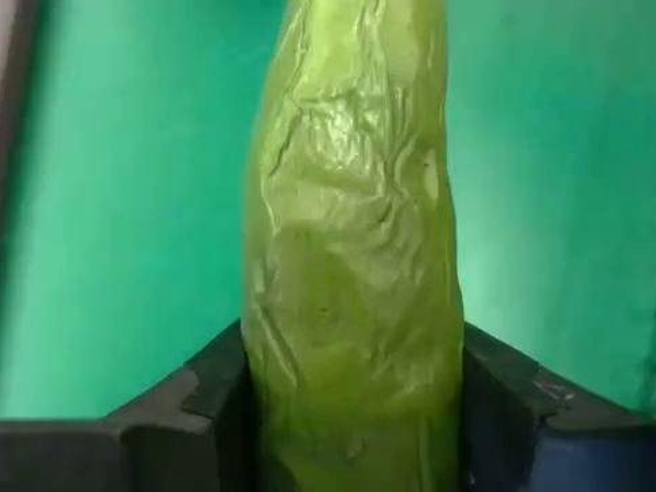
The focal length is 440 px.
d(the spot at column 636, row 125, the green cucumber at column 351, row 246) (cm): 28.0
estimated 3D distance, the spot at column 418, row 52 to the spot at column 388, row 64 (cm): 0.6
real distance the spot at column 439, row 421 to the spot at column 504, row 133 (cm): 24.3
